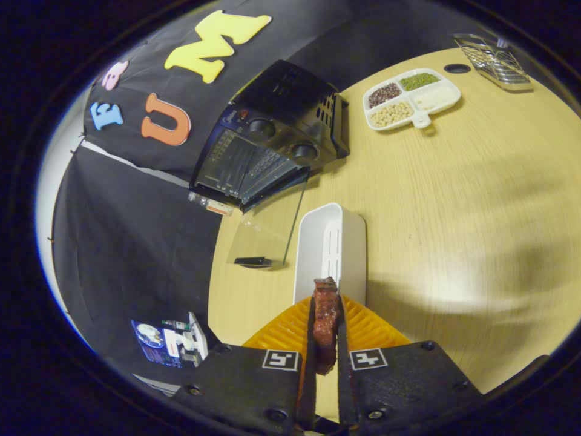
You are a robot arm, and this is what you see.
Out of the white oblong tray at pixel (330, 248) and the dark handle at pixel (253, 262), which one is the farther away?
dark handle

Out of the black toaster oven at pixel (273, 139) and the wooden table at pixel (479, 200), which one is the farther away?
black toaster oven

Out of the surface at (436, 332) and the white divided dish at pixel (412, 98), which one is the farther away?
white divided dish at pixel (412, 98)

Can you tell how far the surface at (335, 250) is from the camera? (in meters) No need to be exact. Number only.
0.24

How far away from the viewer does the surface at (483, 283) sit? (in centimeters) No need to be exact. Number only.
9

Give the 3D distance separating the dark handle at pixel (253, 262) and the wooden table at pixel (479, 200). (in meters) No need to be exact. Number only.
0.35

